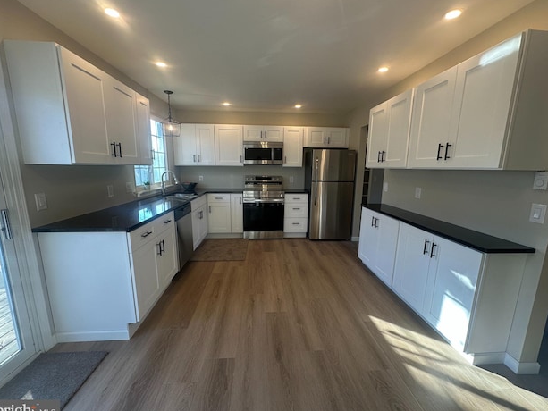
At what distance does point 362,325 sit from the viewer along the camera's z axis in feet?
6.74

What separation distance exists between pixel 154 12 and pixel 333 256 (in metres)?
3.53

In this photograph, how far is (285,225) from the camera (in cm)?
450

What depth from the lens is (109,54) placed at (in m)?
2.39

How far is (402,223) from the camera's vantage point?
2.36 m

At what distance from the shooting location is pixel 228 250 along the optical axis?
12.6 feet

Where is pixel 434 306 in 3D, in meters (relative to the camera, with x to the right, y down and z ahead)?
(1.40, 0.88, 1.93)

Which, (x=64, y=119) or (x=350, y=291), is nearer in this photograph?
(x=64, y=119)

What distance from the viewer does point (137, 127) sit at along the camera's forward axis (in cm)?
255

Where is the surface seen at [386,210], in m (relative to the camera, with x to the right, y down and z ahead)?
(1.44, 0.06, 2.84)

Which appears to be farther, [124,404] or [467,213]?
[467,213]

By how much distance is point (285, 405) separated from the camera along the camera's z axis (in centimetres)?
135

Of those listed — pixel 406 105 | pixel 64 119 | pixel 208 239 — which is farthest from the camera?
pixel 208 239

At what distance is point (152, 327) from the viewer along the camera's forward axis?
6.64 ft

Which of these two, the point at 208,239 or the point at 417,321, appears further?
the point at 208,239

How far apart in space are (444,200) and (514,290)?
3.11 feet

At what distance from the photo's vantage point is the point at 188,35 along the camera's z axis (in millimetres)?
2005

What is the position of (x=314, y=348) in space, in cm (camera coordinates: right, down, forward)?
(33, 115, 180)

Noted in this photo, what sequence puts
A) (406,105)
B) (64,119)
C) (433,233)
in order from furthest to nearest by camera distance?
(406,105)
(433,233)
(64,119)

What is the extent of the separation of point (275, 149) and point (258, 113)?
0.95m

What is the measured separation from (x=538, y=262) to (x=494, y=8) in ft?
5.95

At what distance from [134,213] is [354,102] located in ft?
12.6

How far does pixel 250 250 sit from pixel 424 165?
110 inches
